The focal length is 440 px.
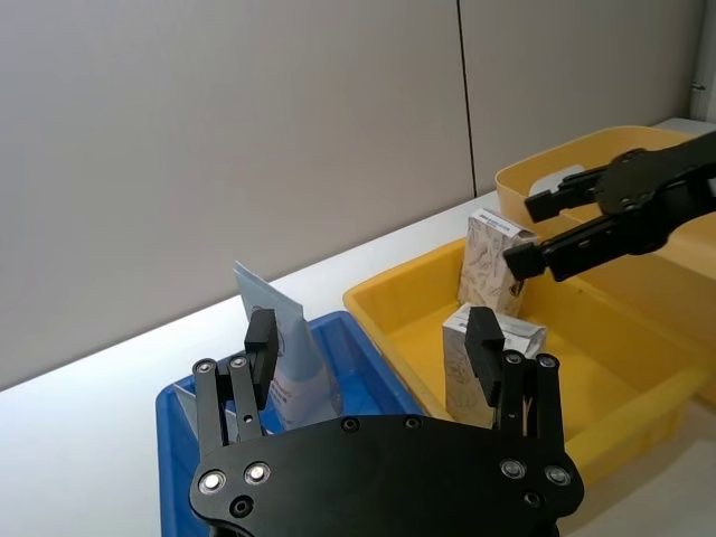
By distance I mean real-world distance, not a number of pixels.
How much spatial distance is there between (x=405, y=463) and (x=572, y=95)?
830mm

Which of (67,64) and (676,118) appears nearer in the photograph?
(67,64)

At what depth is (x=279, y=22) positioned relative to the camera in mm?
514

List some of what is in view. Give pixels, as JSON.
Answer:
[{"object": "tube", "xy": [285, 348]}]

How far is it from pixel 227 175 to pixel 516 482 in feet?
1.70

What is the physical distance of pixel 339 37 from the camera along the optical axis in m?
0.56

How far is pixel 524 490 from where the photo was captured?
9.9cm

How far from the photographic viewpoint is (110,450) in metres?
0.41

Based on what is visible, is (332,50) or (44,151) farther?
(332,50)

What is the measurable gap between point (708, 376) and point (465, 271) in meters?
0.21

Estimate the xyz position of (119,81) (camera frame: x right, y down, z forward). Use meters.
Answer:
(-0.246, -0.195, 0.452)

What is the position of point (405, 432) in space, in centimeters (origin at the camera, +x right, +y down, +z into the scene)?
(1.3, 4.3, 11.5)

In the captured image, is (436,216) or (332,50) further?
(436,216)

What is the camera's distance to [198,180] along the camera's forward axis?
20.87 inches

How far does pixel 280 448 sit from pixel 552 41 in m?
0.79

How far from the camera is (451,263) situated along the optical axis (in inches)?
18.79

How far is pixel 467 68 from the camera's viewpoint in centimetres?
64.8

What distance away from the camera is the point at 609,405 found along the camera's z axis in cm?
35.4
